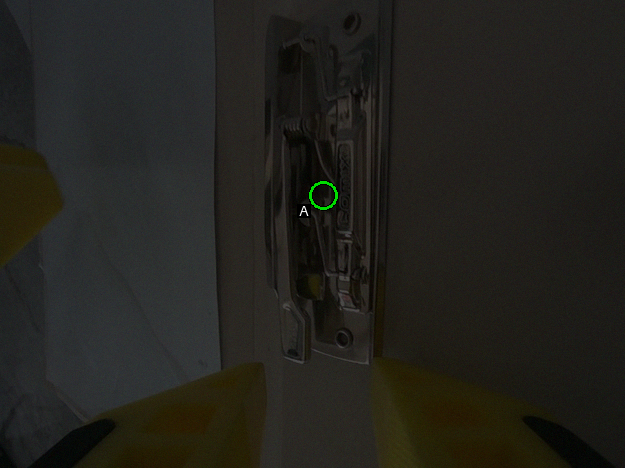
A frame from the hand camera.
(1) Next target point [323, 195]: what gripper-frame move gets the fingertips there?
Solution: 0.1 in right; 1.3 in up; 1.5 in forward.
